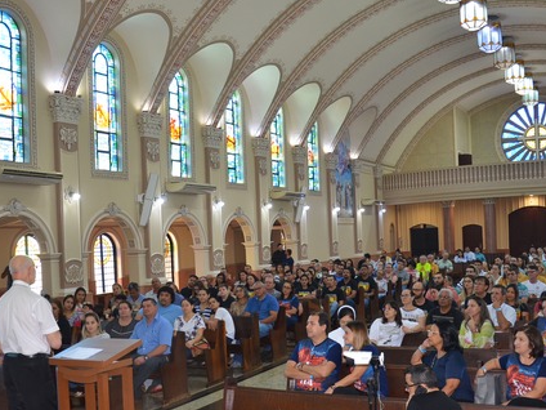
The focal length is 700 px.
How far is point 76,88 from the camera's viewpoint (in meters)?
14.5

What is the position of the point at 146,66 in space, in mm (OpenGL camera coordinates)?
(-2941, 3209, -16388)

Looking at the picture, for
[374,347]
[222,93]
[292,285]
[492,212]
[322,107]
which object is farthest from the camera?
[492,212]

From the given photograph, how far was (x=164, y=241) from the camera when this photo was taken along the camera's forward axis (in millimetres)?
17087

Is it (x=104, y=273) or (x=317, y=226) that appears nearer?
(x=104, y=273)

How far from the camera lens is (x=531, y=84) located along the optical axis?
22.8 meters

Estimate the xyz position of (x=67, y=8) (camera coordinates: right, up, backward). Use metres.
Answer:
(-3.99, 3.81, -13.80)

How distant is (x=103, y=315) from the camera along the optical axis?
12295 mm

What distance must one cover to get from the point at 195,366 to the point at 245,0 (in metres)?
9.41

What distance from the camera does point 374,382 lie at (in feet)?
14.0

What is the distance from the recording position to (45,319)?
5204mm

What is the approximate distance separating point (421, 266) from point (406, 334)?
414 inches

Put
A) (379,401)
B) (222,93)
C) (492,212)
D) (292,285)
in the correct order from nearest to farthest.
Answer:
1. (379,401)
2. (292,285)
3. (222,93)
4. (492,212)

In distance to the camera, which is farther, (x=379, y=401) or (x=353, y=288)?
(x=353, y=288)

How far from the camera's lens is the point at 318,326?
19.8ft

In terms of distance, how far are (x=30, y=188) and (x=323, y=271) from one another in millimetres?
6803

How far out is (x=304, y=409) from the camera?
5392 mm

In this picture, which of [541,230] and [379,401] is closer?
[379,401]

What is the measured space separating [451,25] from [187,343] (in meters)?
16.8

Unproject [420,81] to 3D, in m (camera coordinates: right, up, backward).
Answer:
(5.57, 4.63, -26.26)

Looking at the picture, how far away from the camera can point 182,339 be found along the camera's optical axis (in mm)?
8601

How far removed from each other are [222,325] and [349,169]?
18.0 meters

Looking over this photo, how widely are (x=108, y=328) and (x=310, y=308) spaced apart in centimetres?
436
